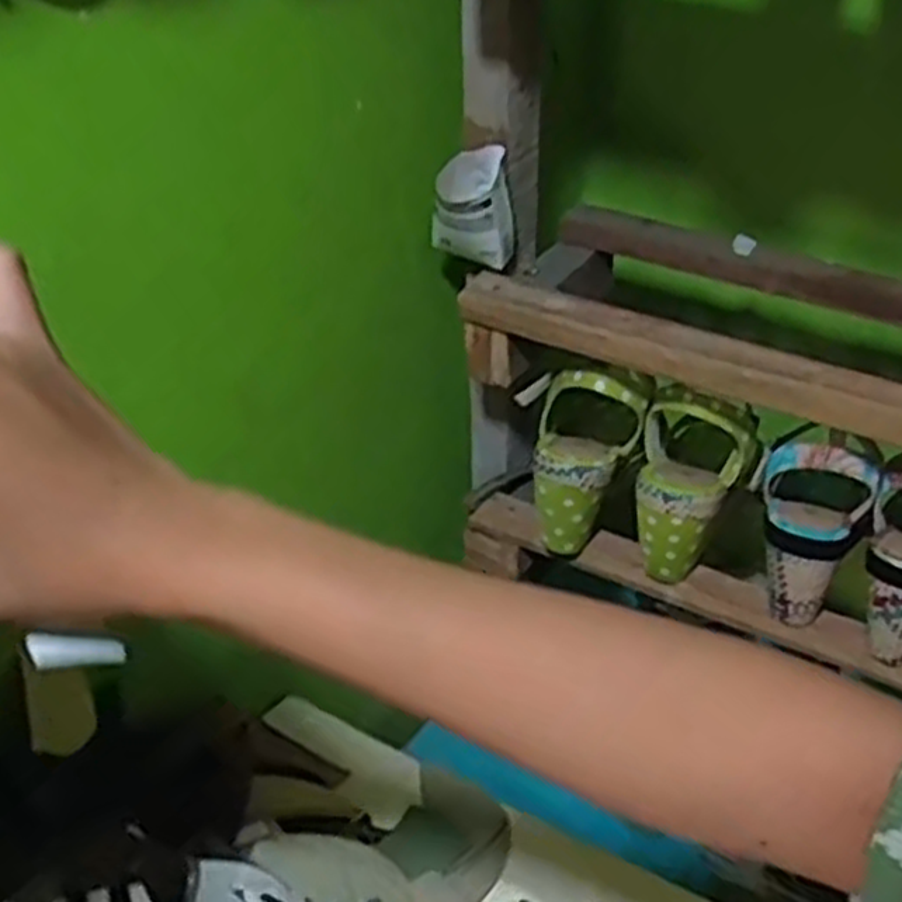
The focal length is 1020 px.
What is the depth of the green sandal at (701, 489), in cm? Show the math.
Edge pixels: (714, 397), (659, 582)
Actual size ≈ 14.1 cm
Size in the image = √((714 - 659)² + (582 - 397)²) = 193 px
Depth = focal length · actual size / size in the image = 1020 · 14.1 / 193 = 74.5 cm
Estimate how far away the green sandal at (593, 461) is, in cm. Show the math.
Edge pixels: (607, 366), (558, 556)
Actual size ≈ 14.6 cm
Size in the image = √((607 - 558)² + (556 - 366)²) = 196 px
Depth = focal length · actual size / size in the image = 1020 · 14.6 / 196 = 76.0 cm
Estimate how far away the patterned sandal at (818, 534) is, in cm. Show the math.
Edge pixels: (833, 428), (787, 625)
Actual size ≈ 14.2 cm
Size in the image = √((833 - 787)² + (625 - 428)²) = 202 px
Depth = focal length · actual size / size in the image = 1020 · 14.2 / 202 = 71.7 cm
